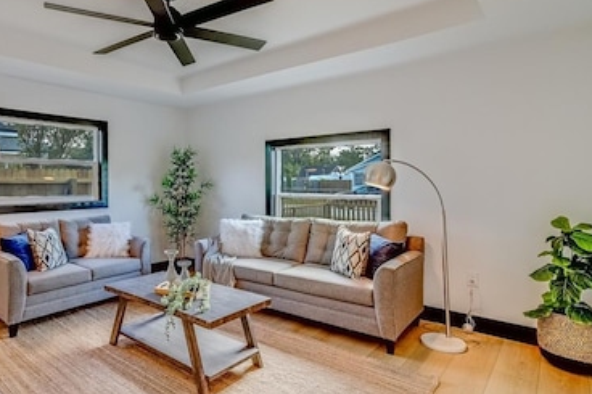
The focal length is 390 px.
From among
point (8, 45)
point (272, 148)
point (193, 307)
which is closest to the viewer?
point (193, 307)

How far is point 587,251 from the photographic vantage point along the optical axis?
2965mm

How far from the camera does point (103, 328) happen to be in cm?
310

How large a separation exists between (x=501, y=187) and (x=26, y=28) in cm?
422

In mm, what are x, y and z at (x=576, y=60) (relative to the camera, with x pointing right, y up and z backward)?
(1991, 1018, -3370)

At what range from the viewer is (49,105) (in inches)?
151

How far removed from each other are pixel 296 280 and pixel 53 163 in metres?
3.03

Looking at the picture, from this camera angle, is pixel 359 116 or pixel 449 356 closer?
pixel 449 356

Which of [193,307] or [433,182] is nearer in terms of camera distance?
[193,307]

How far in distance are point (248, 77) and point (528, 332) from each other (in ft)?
10.9

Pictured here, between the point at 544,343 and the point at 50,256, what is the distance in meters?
3.98

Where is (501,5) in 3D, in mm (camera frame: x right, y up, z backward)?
(1269, 1246, -2842)

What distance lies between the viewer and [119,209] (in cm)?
469

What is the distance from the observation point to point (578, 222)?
11.3ft

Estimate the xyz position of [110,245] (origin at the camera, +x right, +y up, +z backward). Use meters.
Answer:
(-2.01, -0.52, -3.86)

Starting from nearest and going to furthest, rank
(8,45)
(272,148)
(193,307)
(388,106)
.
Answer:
(193,307) < (8,45) < (388,106) < (272,148)

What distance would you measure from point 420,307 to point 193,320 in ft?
7.15

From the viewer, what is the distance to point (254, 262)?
12.8ft

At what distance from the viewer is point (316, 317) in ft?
11.1

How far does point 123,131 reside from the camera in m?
4.68

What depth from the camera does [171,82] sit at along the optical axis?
4.52 m

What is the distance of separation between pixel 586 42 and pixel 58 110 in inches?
188
